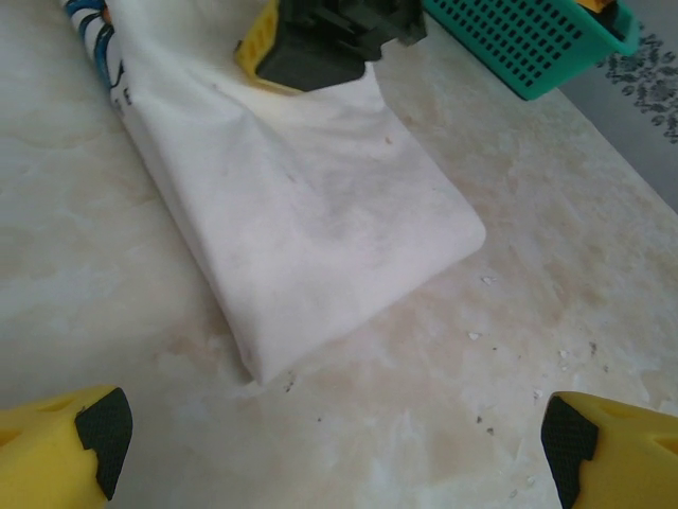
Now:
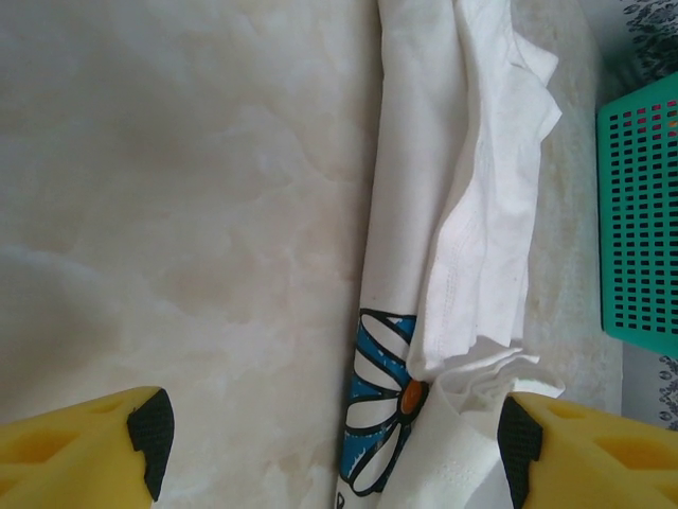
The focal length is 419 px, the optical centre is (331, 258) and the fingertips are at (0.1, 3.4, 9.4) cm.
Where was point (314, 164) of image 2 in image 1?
[45, 146]
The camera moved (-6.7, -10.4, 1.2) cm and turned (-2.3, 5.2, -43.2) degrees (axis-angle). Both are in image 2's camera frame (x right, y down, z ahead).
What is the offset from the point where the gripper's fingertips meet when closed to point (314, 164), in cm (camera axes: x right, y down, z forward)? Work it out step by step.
In image 1: (45, 146)
Lens distortion: small
With the camera's turn undone = (45, 146) rotated by (2.3, -5.2, 43.2) degrees = (160, -71)
Shift in y = -71 - 164 = -235 px
Pixels from centre = -71 - 258 = -329 px
Depth = (focal length * move down - pixels from centre * move ahead) / shift = (419 * (-10.4) - (-329) * 1.2) / (-235) = (-4357.6 - (-394.8)) / (-235) = -3962.8 / (-235) = 16.9 cm
Right of the camera = (x - centre x) * depth / focal length = (314 - 331) * 16.9 / 419 = -0.7 cm
Down from the camera = (y - centre y) * depth / focal length = (164 - 258) * 16.9 / 419 = -3.8 cm
Offset = (right, down, depth) - fingertips = (-0.7, -3.8, 16.9) - (0.1, 3.4, 9.4) = (-0.8, -7.2, 7.5) cm
Between the fingers? no
